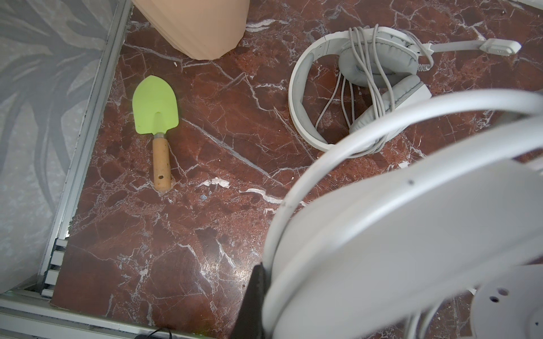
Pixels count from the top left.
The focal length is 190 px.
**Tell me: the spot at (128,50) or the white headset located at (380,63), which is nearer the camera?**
The white headset located at (380,63).

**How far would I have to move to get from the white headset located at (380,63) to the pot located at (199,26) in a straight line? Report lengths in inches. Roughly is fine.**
10 inches.

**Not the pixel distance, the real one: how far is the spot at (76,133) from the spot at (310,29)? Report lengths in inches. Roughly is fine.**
19 inches.

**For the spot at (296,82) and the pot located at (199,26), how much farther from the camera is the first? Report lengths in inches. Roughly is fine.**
2 inches.

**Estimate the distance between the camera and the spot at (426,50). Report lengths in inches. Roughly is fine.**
10 inches.

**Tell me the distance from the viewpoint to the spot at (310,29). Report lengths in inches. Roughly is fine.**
14 inches.

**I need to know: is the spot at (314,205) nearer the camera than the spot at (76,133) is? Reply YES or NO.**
YES.

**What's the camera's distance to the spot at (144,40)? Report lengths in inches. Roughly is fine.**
14 inches.

